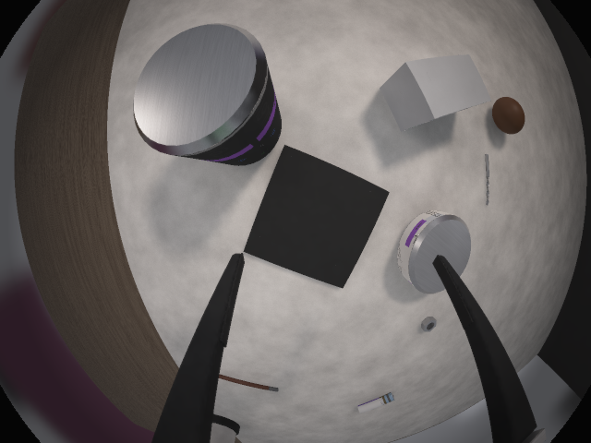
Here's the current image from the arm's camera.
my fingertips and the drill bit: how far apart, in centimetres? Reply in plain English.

The drill bit sits 24.8 cm from the gripper's fingertips.

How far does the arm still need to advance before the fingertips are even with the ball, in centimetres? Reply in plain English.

Ignoring sideways offset, the ball is ahead of the fingertips along the gripper's pointing direction by 12.8 cm.

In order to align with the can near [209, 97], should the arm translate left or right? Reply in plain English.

The can near [209, 97] lies to the gripper's left.

